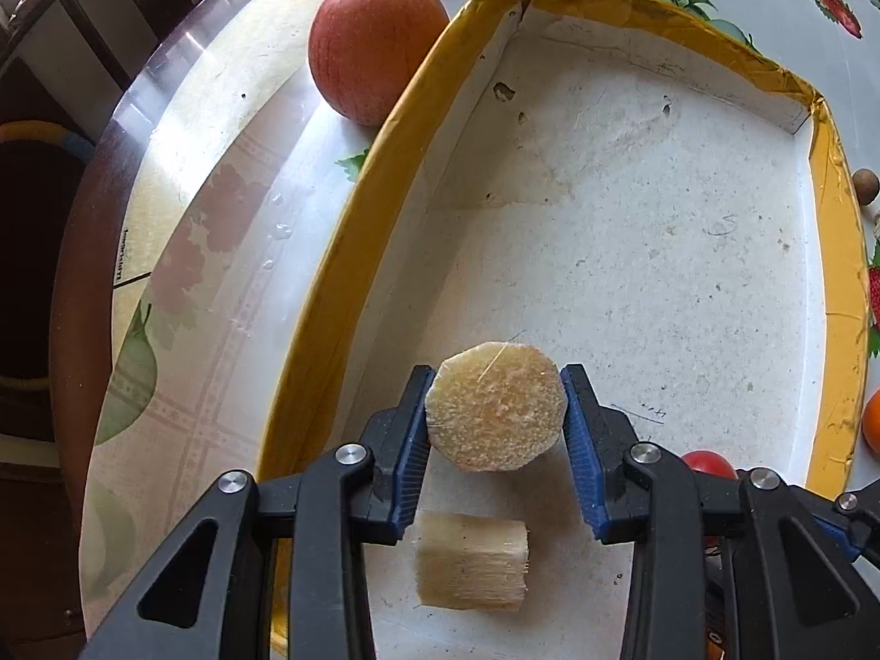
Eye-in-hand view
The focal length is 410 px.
Input: Which one is closer up, the red apple at (371, 33) or the pale cut chunk at (496, 403)? Reply in plain English.
Output: The pale cut chunk, it seems.
Input: How wide do my fingers need to spread to hold the pale cut chunk at (496, 403) in millimeters? Reply in plain English.
Output: Something like 35 mm.
